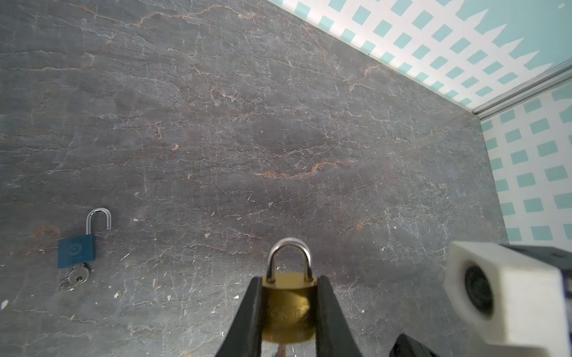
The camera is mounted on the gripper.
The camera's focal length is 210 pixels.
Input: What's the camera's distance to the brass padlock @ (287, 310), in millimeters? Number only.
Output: 77
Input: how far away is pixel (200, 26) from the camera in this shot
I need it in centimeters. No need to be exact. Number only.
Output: 33
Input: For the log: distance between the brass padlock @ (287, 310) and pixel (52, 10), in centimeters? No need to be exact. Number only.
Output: 42
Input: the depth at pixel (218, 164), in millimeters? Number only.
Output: 280
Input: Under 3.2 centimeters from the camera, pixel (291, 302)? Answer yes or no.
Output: No
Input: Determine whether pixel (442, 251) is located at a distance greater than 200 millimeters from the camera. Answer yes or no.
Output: Yes
